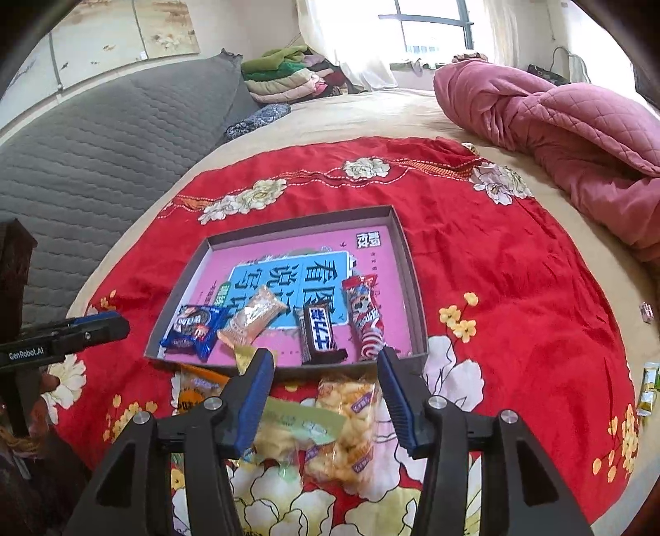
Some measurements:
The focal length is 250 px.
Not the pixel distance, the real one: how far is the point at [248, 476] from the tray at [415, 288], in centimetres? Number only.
23.0
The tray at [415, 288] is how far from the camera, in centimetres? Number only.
23.3
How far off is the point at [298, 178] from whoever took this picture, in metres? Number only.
0.494
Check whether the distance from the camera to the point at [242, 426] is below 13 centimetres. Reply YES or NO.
YES
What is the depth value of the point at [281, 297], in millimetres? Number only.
294
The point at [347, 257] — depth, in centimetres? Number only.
31.8
